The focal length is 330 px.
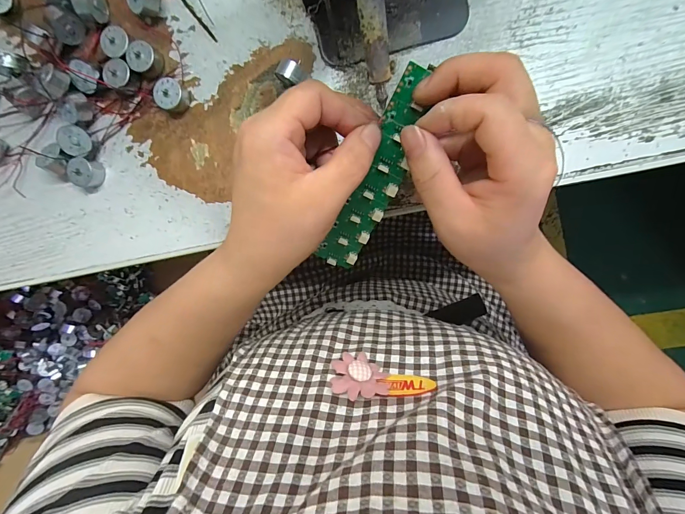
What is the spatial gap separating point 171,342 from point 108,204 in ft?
0.482

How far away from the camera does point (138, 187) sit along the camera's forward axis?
0.279m

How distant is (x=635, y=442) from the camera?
0.212m

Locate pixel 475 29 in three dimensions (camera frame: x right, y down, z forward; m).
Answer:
(0.097, -0.166, 0.239)

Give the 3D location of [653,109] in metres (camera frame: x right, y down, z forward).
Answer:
(0.218, -0.103, 0.229)

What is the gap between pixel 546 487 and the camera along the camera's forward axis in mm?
155

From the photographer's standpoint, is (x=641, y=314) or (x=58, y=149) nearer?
(x=58, y=149)

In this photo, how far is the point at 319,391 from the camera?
20.0 cm

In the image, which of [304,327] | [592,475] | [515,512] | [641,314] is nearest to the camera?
[515,512]

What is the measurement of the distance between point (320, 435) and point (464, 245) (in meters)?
0.134

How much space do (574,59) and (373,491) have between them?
299mm

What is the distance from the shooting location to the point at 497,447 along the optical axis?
0.164m

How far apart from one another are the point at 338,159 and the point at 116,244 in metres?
0.230

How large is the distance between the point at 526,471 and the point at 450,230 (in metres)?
0.125

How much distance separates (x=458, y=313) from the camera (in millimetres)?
365

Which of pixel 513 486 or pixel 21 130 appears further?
pixel 21 130

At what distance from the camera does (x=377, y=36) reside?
0.506ft

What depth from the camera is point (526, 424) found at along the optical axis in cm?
17.8

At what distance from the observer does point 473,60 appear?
16.1cm

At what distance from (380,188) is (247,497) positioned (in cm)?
18.3

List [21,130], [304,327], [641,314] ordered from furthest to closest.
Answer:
[641,314]
[21,130]
[304,327]

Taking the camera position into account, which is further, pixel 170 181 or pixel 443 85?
pixel 170 181

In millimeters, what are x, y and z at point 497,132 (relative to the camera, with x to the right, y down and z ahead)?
(72, -58, 153)
